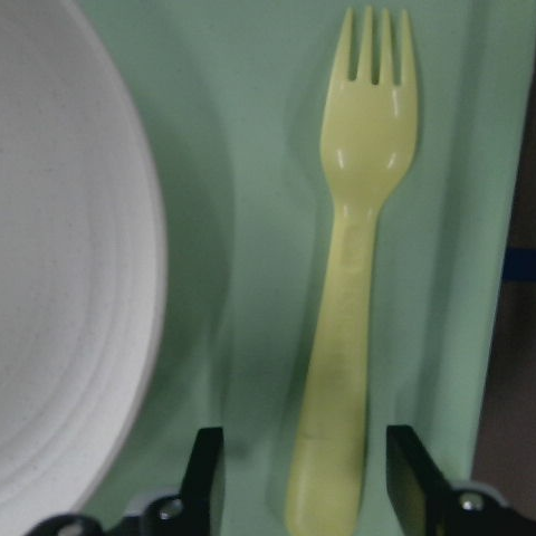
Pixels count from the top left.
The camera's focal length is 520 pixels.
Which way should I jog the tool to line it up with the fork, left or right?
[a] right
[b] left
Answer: [a] right
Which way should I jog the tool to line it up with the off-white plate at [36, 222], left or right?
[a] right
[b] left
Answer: [b] left
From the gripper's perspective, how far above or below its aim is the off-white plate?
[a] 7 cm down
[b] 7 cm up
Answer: [b] 7 cm up
